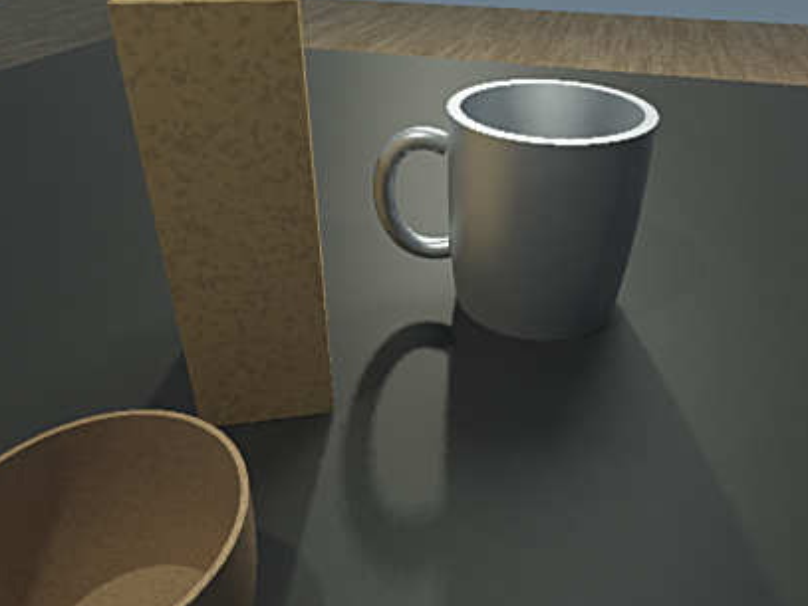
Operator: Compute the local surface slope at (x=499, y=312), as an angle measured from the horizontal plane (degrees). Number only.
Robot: 82
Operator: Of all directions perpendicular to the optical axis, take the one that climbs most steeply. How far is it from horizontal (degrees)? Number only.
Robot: 56
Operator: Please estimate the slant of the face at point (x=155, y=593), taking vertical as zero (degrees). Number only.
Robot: 90
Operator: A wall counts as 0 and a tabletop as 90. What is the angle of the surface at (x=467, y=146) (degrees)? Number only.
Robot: 0
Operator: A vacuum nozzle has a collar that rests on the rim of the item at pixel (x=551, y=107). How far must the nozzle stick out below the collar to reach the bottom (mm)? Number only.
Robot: 89
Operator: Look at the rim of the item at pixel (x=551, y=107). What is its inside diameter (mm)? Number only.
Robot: 80
